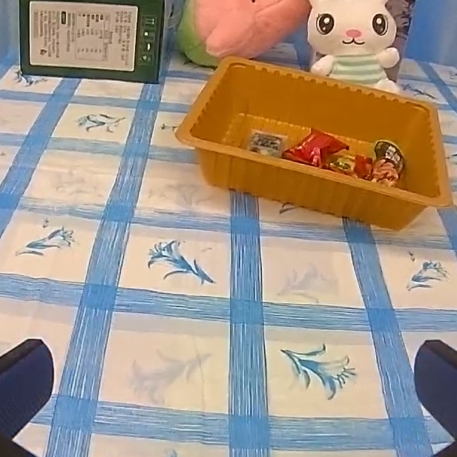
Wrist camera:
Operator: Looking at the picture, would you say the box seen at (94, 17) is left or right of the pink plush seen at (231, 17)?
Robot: left
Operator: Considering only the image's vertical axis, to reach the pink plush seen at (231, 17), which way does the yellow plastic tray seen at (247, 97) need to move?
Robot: up
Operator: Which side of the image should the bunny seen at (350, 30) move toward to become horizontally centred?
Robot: left
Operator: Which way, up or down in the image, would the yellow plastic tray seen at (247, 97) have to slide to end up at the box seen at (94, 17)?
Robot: up
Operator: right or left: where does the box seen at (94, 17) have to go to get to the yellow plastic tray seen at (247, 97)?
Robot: right
